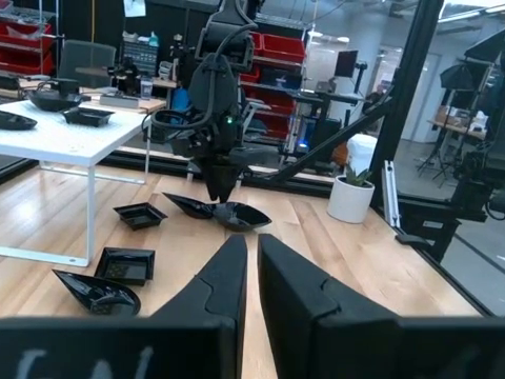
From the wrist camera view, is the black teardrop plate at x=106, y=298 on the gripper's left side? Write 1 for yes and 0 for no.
1
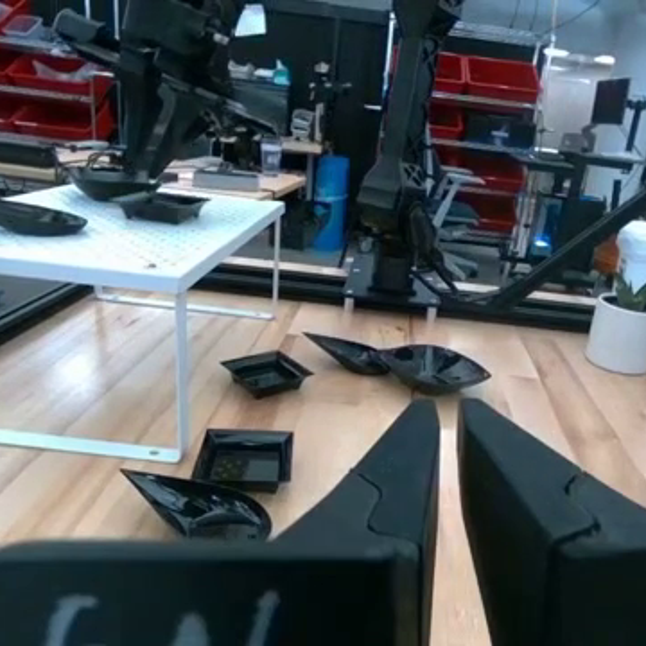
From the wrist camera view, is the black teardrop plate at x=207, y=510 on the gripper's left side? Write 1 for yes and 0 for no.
1
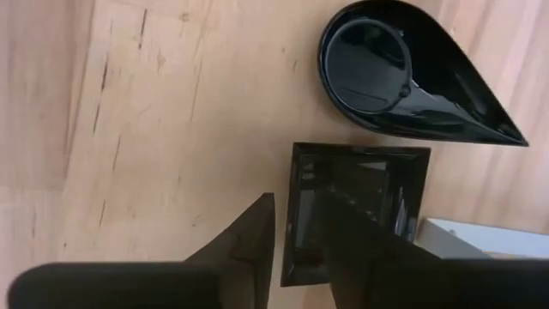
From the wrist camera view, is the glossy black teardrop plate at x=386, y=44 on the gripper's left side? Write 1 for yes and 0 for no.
0
